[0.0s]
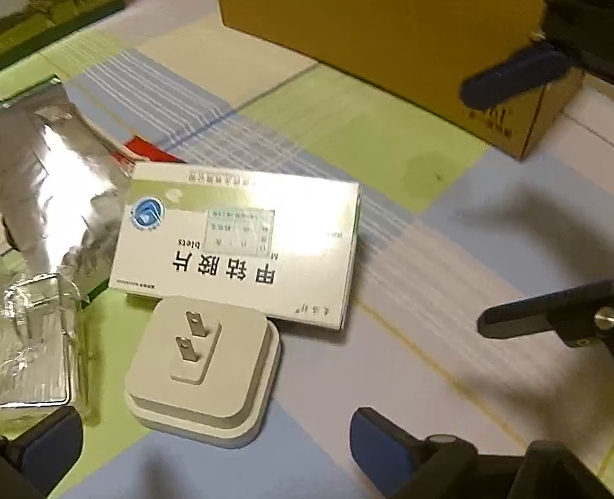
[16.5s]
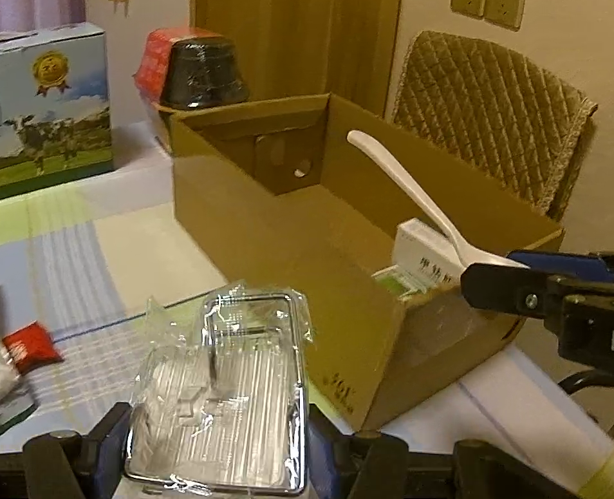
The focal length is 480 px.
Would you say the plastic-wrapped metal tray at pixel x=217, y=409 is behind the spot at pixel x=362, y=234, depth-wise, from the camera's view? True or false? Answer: false
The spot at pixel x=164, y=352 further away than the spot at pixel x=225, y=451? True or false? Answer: true
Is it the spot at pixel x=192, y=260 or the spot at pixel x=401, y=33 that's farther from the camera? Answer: the spot at pixel x=401, y=33
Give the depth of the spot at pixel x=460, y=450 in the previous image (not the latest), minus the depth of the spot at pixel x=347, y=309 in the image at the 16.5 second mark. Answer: -0.206 metres
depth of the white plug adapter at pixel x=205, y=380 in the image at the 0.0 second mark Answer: 0.191 metres
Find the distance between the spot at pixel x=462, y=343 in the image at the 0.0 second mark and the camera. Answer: 0.238 metres
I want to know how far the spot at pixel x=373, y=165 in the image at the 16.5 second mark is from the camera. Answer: 0.545 metres
